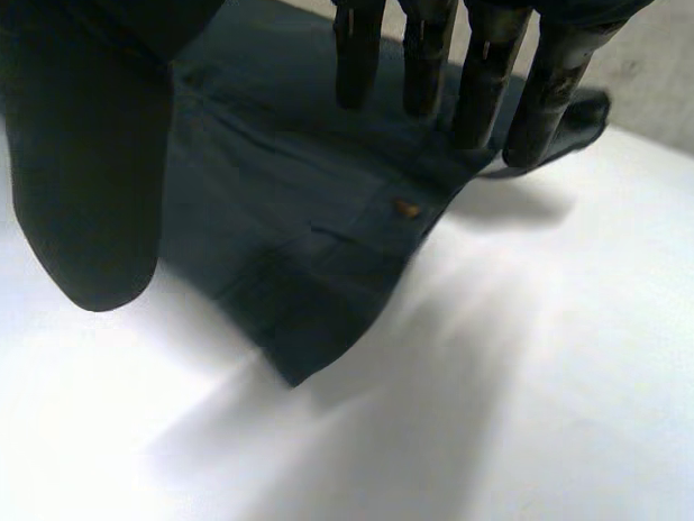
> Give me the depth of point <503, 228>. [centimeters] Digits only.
31.7
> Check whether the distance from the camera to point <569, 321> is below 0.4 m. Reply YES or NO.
YES
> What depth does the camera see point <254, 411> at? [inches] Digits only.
7.2
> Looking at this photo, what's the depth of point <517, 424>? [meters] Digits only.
0.196
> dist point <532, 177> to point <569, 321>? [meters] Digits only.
0.189
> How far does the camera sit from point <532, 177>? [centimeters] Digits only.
40.1
